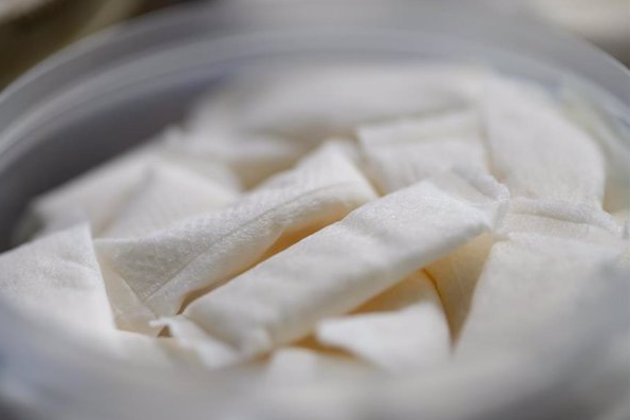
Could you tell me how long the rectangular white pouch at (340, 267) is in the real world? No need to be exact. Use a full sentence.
The physical length of the rectangular white pouch at (340, 267) comes to roughly 3 centimetres.
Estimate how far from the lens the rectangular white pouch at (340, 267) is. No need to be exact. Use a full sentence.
From the lens, the rectangular white pouch at (340, 267) is about 12 centimetres away.
